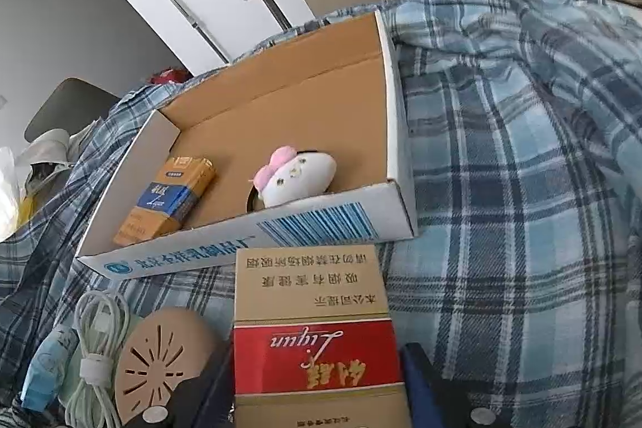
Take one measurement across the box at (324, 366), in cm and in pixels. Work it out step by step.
True span: about 5.4 cm
Edge pixels: (234, 370), (399, 364)
Apparent span = sqrt((399 - 234)^2 + (370 - 364)^2) = 165 px
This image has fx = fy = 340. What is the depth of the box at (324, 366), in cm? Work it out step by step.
Depth = focal length * true span / apparent span = 340 * 5.4 / 165 = 11.1 cm
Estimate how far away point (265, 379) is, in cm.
10.3
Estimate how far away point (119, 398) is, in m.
0.165
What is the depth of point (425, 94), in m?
0.198
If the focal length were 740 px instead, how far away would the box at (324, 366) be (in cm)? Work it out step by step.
Depth = focal length * true span / apparent span = 740 * 5.4 / 165 = 24.2 cm
